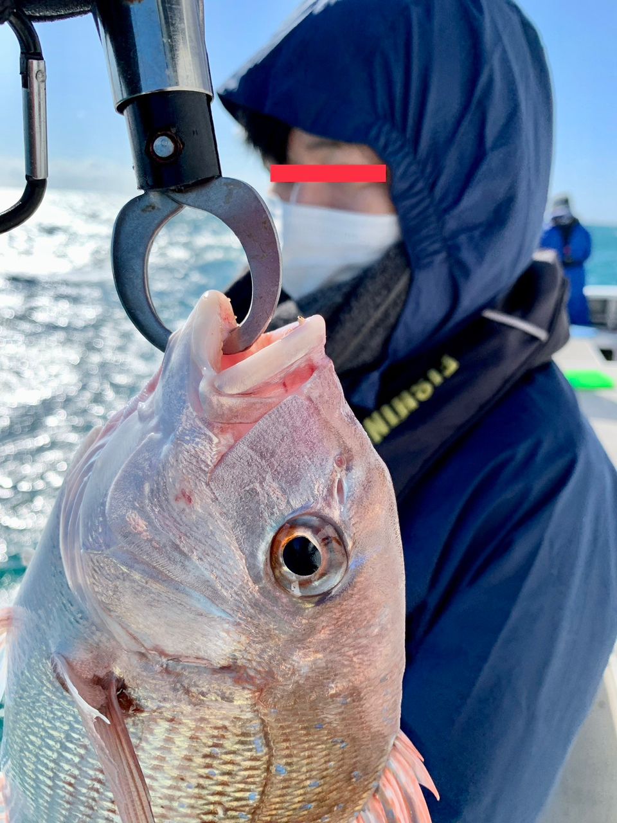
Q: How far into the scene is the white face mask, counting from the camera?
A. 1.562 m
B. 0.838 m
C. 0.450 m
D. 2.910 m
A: B
